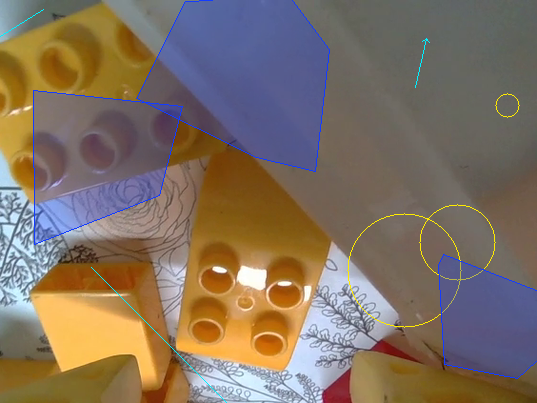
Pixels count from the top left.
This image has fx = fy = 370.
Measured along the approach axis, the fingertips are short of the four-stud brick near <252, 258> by 0.6 cm.
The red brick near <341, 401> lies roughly 4.7 cm from the fingertips.
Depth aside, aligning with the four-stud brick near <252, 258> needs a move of 0.2 cm right and 2.9 cm up.
